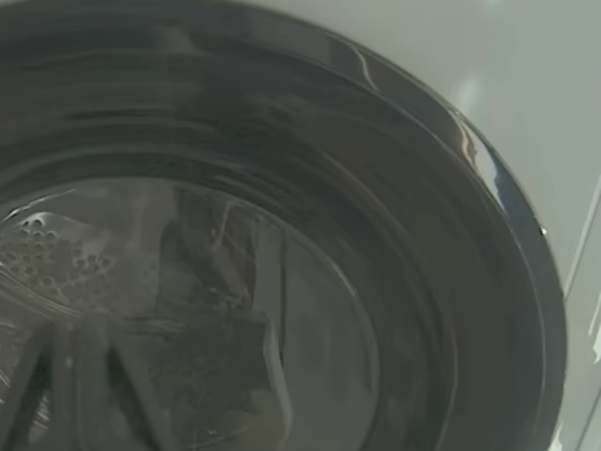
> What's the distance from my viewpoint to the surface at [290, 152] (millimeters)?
About 403 mm.
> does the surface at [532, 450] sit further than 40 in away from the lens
No.
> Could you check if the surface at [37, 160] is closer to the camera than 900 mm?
Yes.
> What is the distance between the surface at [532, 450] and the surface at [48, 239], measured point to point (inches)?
About 12.1 in.
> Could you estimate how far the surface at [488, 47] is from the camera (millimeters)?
About 400 mm.
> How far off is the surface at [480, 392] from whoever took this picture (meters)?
About 0.458 m.
